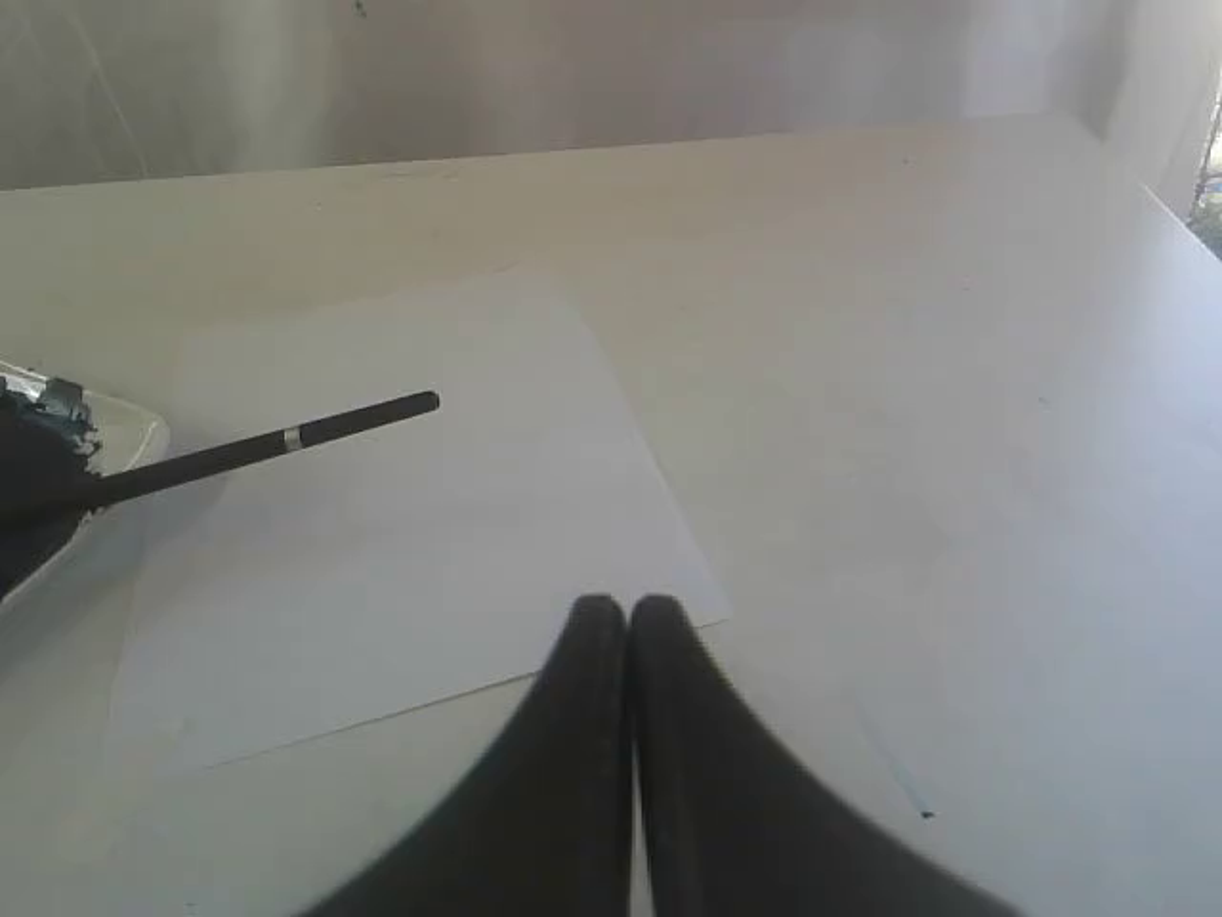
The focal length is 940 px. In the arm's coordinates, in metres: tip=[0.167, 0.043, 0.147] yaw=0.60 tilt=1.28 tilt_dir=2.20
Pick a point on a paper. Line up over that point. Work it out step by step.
Paper: at (421, 575)
Where the gripper would land: below the picture
Error right in the picture: about -0.083 m
Error up in the picture: about 0.174 m
Picture right, in the arm's axes = (cos(yaw), sin(yaw)) = (cos(0.60), sin(0.60)) = (0.825, 0.565)
Picture up, in the arm's axes = (-sin(yaw), cos(yaw)) = (-0.565, 0.825)
Move = error right * picture right + error up * picture up = -0.083 * (0.825, 0.565) + 0.174 * (-0.565, 0.825) = (-0.167, 0.097) m
Goal = tip + move = (0.167, 0.043) + (-0.167, 0.097) = (0.000, 0.140) m
Length of the move = sqrt((-0.167)^2 + 0.097^2) = 0.193 m
Lined up to begin with (within 0.02 m)? 0.193 >= 0.02, so no
